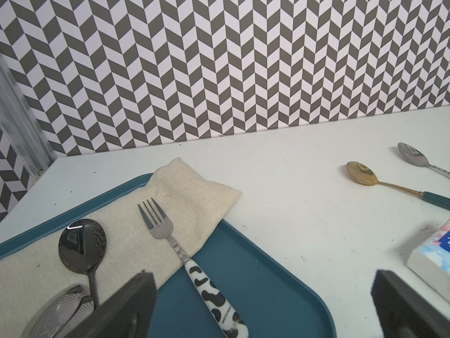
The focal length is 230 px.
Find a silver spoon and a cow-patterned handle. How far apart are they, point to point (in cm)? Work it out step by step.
Silver spoon: pixel (82, 241), depth ~ 26.1 cm
Cow-patterned handle: pixel (229, 321), depth ~ 19.4 cm
Offset across the image ~ 17.5 cm
Depth offset = 26.1 - 19.4 = 6.7 cm
Straight-line distance = sqrt(offset across the image**2 + depth offset**2) = sqrt(17.5**2 + 6.7**2) = 18.7 cm
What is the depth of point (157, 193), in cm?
33.0
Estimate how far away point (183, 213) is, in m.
0.293
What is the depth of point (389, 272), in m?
0.087
